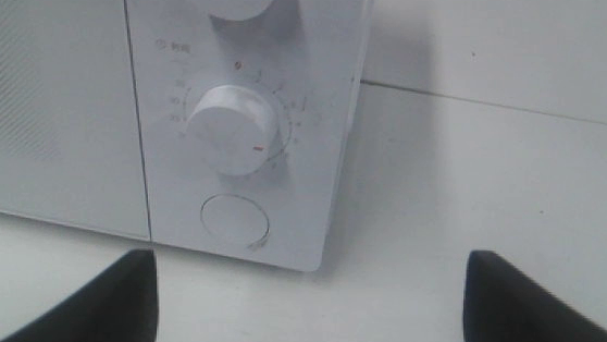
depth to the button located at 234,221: 275 mm
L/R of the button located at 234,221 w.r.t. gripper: Left
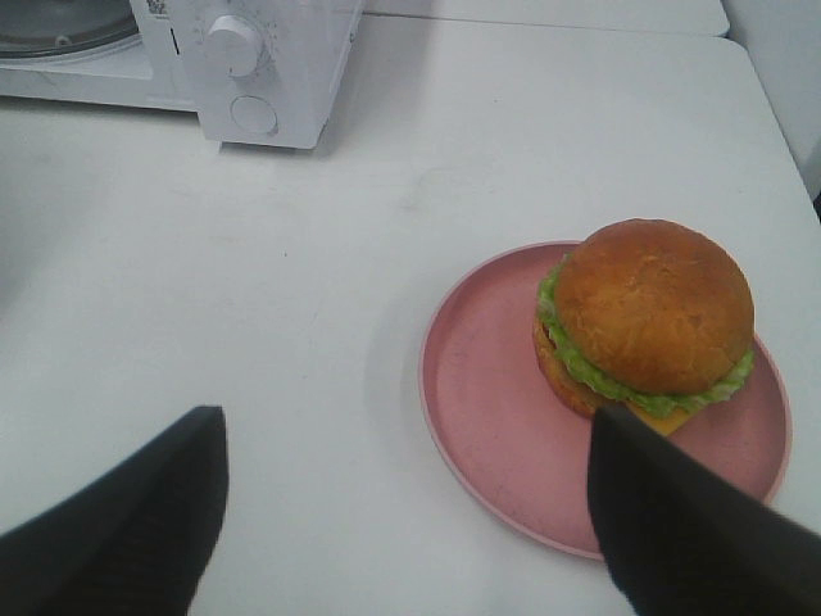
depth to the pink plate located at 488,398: 381 mm
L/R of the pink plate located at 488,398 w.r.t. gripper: Right
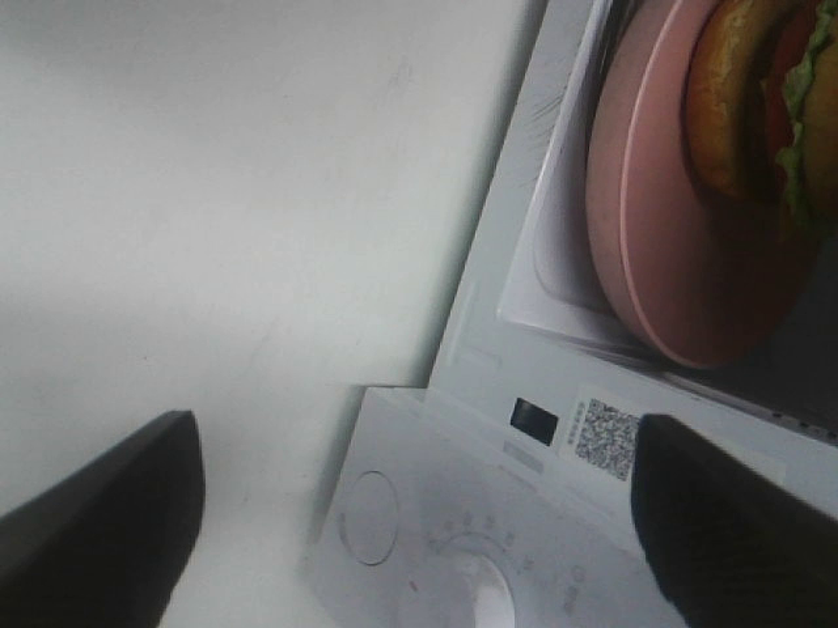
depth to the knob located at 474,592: 212 mm
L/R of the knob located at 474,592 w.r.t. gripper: Right
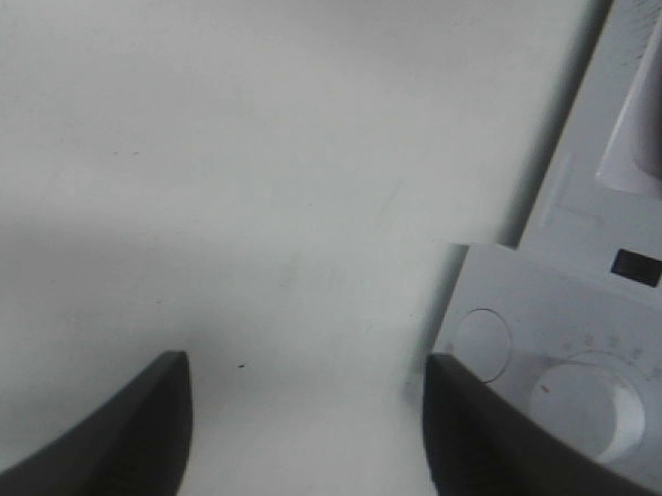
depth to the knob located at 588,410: 215 mm
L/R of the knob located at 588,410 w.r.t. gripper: Right
